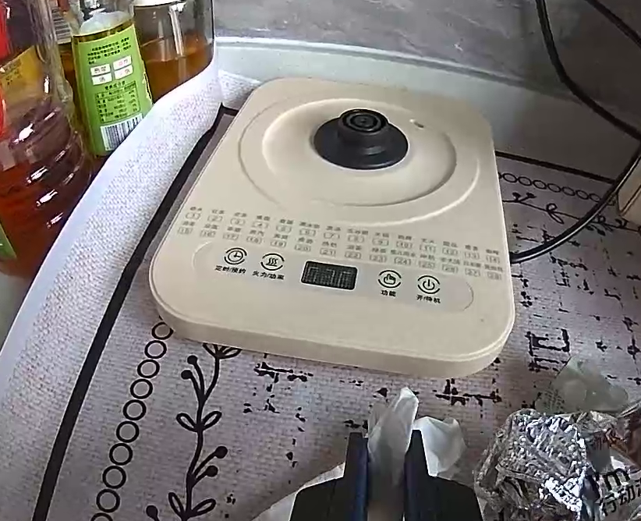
<question>distance the spot at (173, 408) and the spot at (75, 189)
(1) 0.136 m
(2) 0.463 m
(3) 0.251 m</question>
<answer>1</answer>
<question>What's the camera's distance to the spot at (390, 126)?
(1) 0.424 m
(2) 0.293 m</question>
<answer>2</answer>
<question>Of the two, the spot at (400, 1) and the spot at (173, 408), which is closest to the camera?
(1) the spot at (173, 408)
(2) the spot at (400, 1)</question>
<answer>1</answer>
